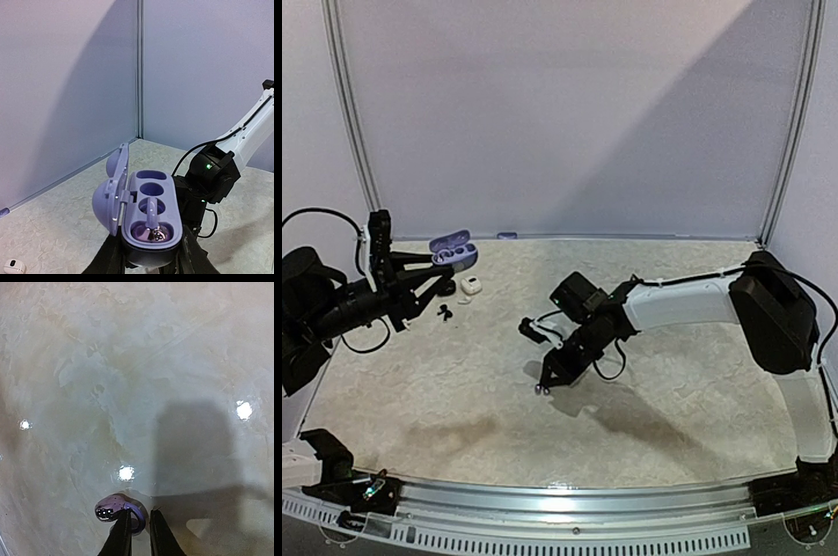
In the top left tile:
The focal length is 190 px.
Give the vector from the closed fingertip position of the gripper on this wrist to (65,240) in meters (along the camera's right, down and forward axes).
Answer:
(-0.193, 0.214, 0.339)

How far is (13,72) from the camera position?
1.560 ft

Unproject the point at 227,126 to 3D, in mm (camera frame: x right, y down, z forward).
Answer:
(402, -46, 795)

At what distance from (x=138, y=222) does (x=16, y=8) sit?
2.099 feet

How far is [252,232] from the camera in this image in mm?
414

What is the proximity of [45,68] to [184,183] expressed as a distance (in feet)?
1.79

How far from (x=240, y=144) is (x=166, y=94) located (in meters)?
0.68

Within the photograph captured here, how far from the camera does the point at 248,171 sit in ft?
2.26

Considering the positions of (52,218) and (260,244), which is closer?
(260,244)

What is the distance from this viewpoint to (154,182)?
0.356 ft

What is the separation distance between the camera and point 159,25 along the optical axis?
2.691 ft

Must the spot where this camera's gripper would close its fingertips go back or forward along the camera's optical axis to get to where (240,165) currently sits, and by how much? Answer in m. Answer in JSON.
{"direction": "forward", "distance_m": 0.207}

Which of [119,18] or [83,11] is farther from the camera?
[119,18]

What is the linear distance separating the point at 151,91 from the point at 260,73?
53.9 centimetres

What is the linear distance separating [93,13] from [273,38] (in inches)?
28.16

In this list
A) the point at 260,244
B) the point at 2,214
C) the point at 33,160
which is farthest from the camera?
the point at 33,160

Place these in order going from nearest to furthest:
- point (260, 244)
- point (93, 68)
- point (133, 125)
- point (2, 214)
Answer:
1. point (260, 244)
2. point (2, 214)
3. point (93, 68)
4. point (133, 125)

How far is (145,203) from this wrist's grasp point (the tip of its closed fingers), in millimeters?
18

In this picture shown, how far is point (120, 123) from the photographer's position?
3.105 feet

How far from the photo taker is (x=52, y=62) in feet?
1.89

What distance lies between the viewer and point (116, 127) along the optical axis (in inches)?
36.52

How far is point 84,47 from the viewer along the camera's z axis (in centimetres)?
66.5

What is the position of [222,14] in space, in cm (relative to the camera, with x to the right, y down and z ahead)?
(34.9, -51.0, 63.9)

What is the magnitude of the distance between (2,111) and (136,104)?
0.68 meters

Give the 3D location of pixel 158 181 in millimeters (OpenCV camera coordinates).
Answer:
(12, 26, 109)

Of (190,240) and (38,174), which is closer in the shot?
(190,240)

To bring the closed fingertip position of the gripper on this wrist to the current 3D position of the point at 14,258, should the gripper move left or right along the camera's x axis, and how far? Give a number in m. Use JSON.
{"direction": "left", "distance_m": 0.316}
